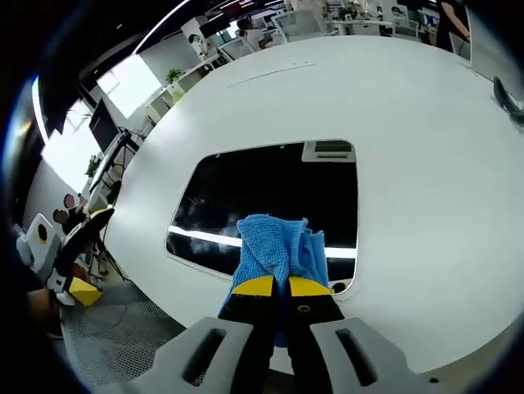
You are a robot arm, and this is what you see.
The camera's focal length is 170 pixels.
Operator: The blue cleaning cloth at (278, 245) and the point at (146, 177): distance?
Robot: Around 43.0 cm
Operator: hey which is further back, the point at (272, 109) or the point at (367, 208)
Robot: The point at (272, 109)
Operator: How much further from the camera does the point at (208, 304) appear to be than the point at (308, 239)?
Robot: Around 3.0 cm
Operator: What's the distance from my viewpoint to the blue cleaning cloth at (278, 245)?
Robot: Around 11.2 cm
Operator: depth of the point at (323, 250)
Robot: Around 11.8 cm
